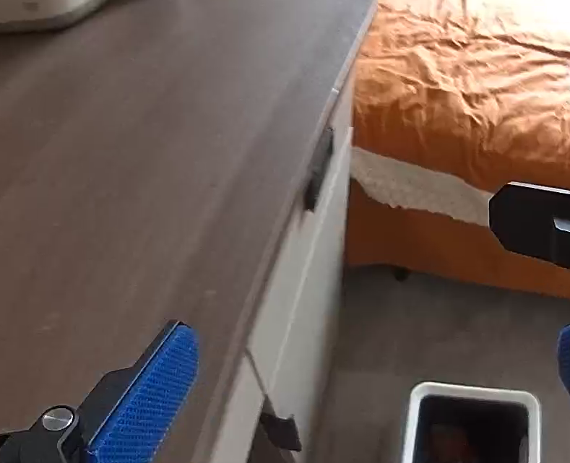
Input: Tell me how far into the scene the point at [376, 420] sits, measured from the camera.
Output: 86.0 centimeters.
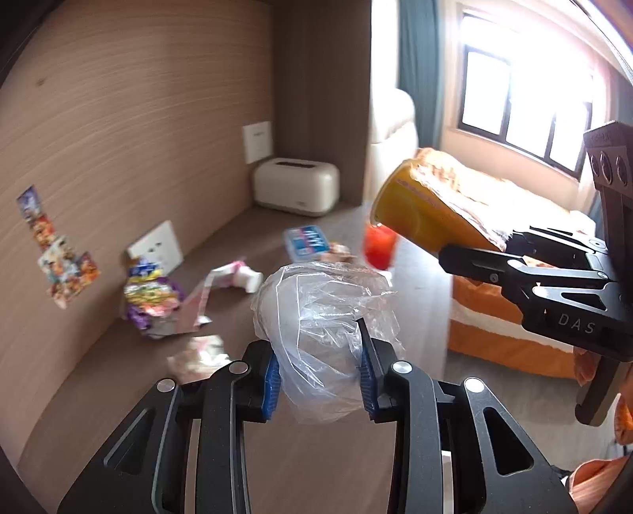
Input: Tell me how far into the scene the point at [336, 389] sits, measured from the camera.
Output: 9.2 centimeters.
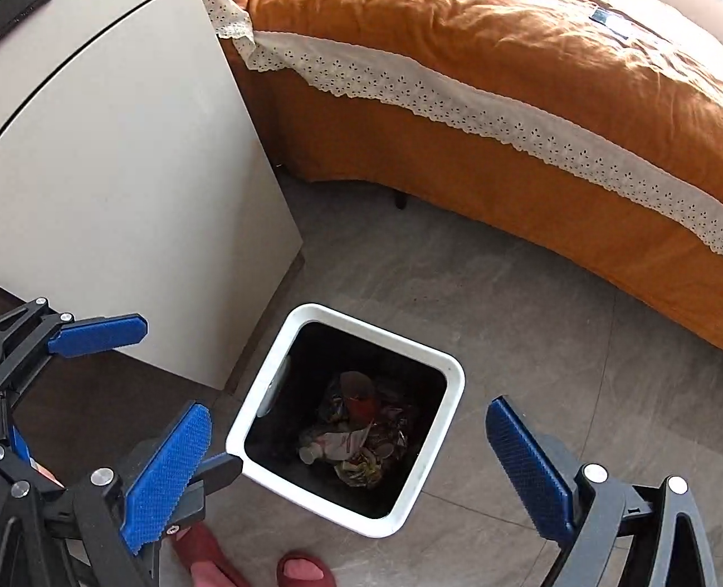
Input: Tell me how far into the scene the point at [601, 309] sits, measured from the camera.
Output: 63.9 centimeters.
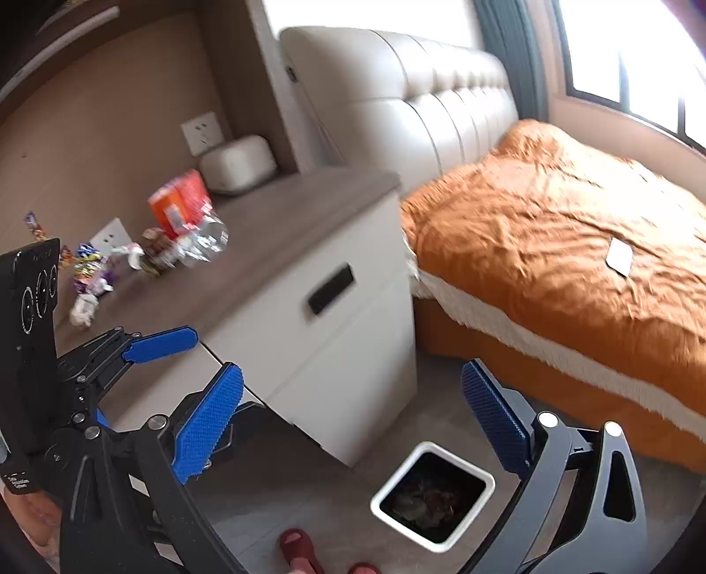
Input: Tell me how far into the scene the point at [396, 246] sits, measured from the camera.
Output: 42.0 centimeters.
